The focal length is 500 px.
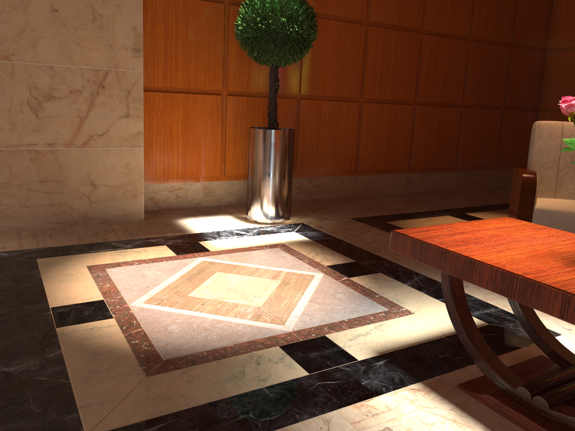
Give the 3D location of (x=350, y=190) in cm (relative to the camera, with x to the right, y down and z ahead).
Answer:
(71, -28, 558)

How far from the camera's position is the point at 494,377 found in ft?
5.89

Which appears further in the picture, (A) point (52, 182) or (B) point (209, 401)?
(A) point (52, 182)

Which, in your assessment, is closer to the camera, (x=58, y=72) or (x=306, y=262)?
(x=306, y=262)

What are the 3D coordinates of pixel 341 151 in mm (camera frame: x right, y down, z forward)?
(587, -693, 5362)

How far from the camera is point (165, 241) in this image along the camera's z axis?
3541 mm

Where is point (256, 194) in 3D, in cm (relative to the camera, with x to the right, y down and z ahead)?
(-26, -18, 421)

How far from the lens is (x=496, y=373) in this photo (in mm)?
1788

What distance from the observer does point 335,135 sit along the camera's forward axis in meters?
5.27

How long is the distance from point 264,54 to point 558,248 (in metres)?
2.79

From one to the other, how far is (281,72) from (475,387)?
3.63 metres

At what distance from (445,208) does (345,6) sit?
2322 millimetres

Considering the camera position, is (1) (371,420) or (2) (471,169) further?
(2) (471,169)

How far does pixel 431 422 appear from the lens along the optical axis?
1673 millimetres

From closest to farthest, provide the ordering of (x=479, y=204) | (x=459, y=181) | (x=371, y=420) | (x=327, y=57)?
(x=371, y=420)
(x=327, y=57)
(x=479, y=204)
(x=459, y=181)

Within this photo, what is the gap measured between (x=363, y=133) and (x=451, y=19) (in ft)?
5.87

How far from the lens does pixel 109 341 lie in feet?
6.88

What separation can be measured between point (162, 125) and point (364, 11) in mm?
2455

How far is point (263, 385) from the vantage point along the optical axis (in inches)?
72.2

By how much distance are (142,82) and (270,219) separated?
1.51 m

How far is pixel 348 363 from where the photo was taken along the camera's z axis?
202 centimetres

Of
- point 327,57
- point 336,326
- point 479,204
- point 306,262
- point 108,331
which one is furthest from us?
point 479,204

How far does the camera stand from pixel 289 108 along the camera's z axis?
4.92 metres
